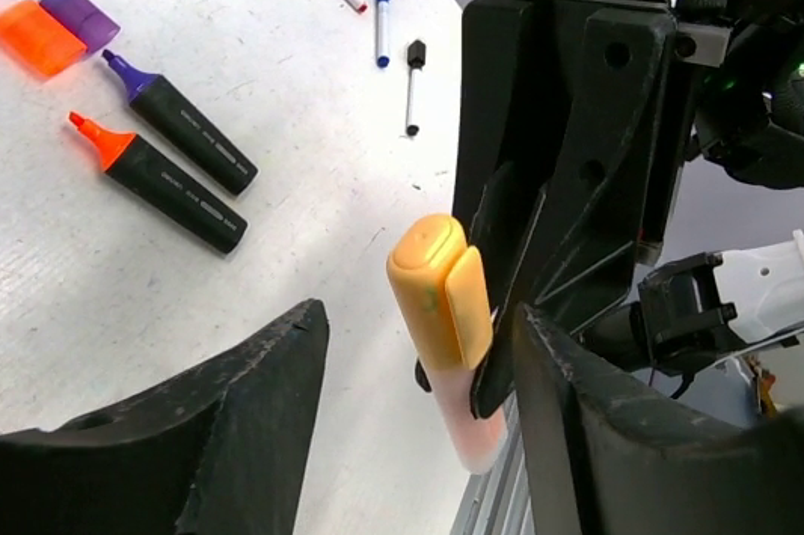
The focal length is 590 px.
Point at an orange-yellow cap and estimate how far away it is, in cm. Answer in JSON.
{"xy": [438, 281], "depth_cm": 13.9}
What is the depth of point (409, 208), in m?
0.460
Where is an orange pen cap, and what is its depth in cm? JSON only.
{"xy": [24, 27], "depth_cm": 27.8}
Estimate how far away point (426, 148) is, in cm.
50.6
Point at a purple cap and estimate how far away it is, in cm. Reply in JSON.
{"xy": [65, 2], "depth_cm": 29.6}
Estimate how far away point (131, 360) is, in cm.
27.1
